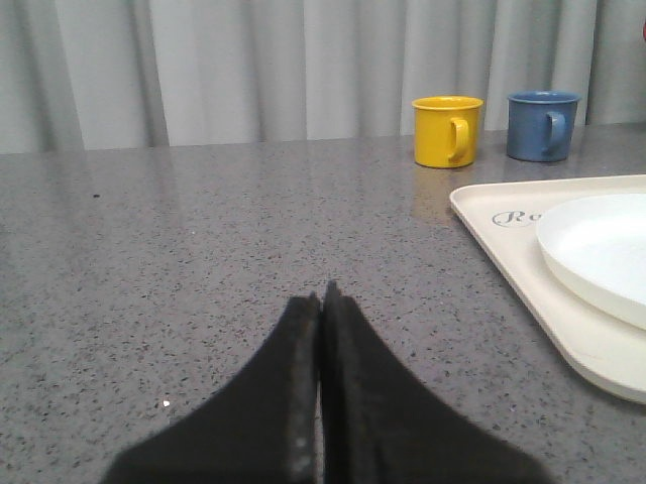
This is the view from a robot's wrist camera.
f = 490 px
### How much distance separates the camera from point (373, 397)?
2.9 in.

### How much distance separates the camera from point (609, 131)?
26.7 in.

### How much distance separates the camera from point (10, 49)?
26.1 in.

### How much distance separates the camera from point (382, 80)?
27.7 in.

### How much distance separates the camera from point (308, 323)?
4.1 in.

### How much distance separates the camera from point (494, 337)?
10.3 in.

